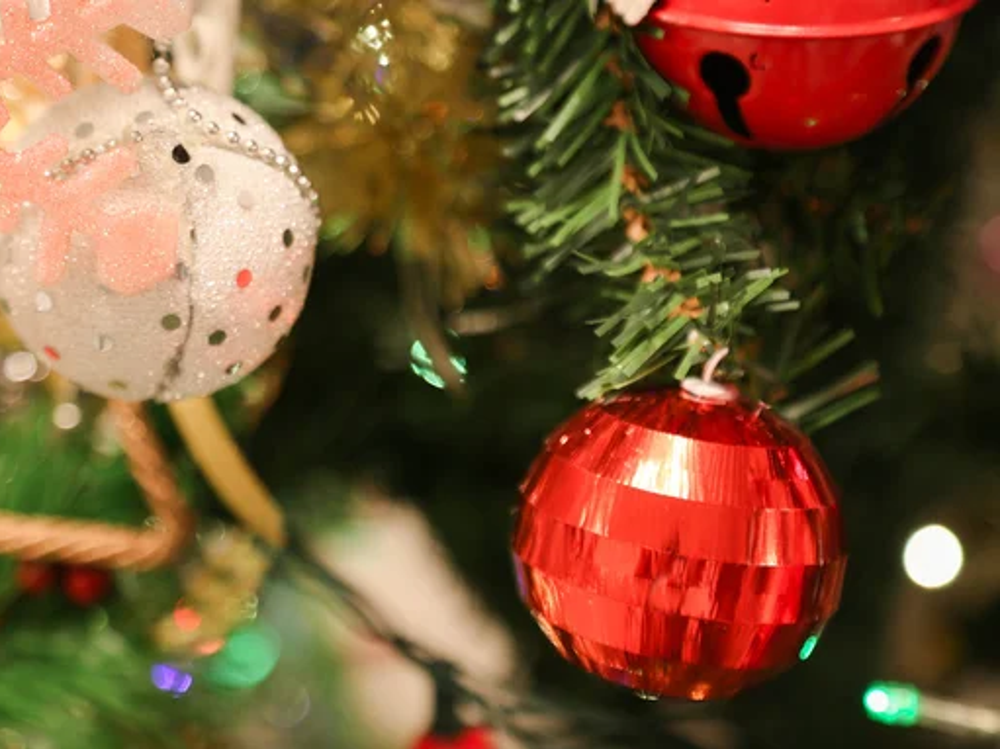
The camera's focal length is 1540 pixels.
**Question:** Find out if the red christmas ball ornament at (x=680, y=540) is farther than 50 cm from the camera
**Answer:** no

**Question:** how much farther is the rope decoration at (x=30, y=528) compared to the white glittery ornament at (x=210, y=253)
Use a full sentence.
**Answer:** The depth gap between the white glittery ornament at (x=210, y=253) and the farther rope decoration at (x=30, y=528) is 8.6 cm.

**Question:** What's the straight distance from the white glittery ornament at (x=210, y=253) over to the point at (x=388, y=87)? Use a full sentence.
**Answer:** The estimated distance from the point at (x=388, y=87) to the white glittery ornament at (x=210, y=253) is 10.4 cm.

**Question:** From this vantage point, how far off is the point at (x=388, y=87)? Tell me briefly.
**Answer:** The depth of the point at (x=388, y=87) is 37.1 cm.

